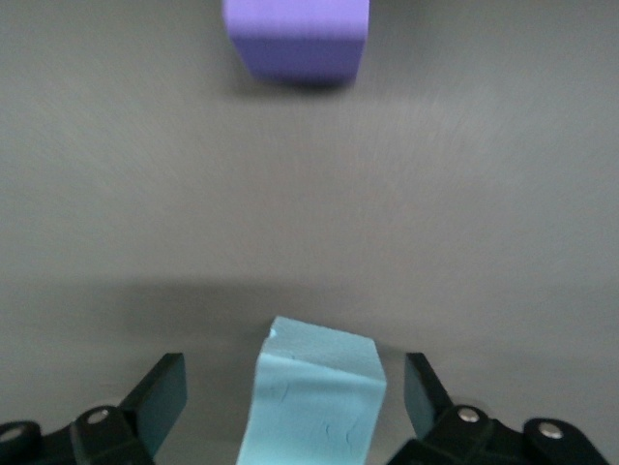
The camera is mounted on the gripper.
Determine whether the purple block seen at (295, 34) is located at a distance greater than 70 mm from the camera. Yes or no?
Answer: Yes.
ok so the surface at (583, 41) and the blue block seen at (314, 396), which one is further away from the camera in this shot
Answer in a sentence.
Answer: Ranking the surface at (583, 41) and the blue block seen at (314, 396) by depth, the farther comes out as the surface at (583, 41).
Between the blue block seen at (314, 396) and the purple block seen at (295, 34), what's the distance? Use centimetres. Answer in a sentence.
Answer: The segment joining the blue block seen at (314, 396) and the purple block seen at (295, 34) has a length of 15.6 cm.
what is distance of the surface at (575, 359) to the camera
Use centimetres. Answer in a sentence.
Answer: The z-distance from the camera to the surface at (575, 359) is 22.7 cm.
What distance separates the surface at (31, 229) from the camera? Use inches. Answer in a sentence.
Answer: Along the camera's viewing axis, the surface at (31, 229) is 8.9 in out.
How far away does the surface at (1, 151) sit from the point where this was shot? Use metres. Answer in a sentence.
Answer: The range from the camera to the surface at (1, 151) is 0.222 m.
